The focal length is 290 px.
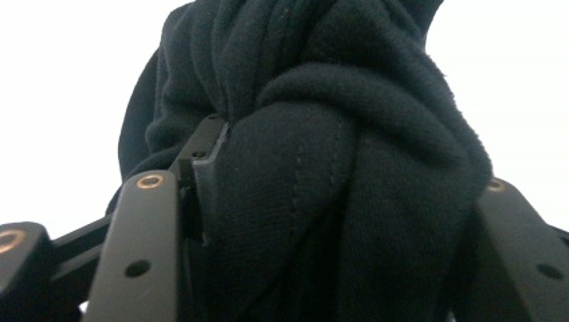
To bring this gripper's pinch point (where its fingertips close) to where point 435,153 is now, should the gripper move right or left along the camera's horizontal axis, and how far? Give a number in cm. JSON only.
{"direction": "right", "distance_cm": 2.8}

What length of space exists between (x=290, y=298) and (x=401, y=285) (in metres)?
0.024

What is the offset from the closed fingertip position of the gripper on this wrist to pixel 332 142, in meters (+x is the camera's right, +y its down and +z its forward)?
(0.006, 0.001, -0.045)

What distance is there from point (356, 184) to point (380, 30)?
0.036 meters

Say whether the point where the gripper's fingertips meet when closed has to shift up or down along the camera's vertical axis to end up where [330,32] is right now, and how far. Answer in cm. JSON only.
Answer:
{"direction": "up", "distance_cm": 2.6}

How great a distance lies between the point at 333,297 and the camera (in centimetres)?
6.4

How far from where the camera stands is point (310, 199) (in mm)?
60

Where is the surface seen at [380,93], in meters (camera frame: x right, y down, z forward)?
(0.021, -0.015, 0.064)

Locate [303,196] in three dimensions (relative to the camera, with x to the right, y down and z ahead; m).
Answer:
(0.004, 0.007, 0.061)

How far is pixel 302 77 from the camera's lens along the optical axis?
68mm

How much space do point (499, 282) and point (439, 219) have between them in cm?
1.5

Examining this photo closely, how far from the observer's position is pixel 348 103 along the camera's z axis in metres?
0.065

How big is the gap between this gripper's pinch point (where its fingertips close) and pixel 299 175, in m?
0.047

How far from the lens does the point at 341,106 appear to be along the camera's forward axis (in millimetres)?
66

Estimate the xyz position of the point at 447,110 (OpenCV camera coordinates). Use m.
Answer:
(0.038, -0.012, 0.068)

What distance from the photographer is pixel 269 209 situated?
62 mm

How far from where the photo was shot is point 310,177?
0.201ft

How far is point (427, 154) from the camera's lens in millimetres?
63

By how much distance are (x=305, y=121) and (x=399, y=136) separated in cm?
2.1

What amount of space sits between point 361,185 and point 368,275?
18mm

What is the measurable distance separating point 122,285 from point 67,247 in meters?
0.035

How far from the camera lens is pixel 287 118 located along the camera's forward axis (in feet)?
0.219
